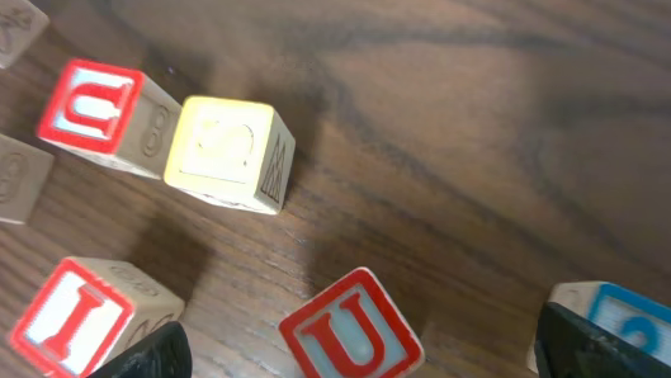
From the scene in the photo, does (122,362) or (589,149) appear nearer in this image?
(122,362)

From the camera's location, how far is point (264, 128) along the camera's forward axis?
0.128 meters

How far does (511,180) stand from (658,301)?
6.0 centimetres

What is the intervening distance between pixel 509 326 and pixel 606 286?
0.123 feet

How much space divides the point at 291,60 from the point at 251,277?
0.087 metres

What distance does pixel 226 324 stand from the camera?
14.5 cm

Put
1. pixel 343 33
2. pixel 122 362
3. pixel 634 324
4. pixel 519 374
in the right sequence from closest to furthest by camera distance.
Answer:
1. pixel 122 362
2. pixel 634 324
3. pixel 519 374
4. pixel 343 33

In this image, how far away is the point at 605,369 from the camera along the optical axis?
0.224 ft

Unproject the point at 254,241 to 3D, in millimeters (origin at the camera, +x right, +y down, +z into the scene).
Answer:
(-29, 19, 151)

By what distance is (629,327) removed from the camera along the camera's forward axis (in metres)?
0.100

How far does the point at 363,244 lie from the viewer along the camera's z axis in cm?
14.5

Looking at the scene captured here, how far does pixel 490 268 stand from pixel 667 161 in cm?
7.3

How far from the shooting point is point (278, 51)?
170mm

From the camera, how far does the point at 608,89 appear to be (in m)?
0.147

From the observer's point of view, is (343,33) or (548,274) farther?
(343,33)

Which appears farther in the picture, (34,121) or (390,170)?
(34,121)

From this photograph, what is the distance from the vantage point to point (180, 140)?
131 millimetres

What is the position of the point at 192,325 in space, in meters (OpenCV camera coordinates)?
(-0.051, 0.049, 0.146)

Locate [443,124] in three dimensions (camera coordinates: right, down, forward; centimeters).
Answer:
(4.0, -2.4, 15.2)

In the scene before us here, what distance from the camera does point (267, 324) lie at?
0.143m

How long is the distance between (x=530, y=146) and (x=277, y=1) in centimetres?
11.8

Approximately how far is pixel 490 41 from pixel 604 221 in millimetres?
79

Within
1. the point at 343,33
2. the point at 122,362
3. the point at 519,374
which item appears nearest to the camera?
the point at 122,362
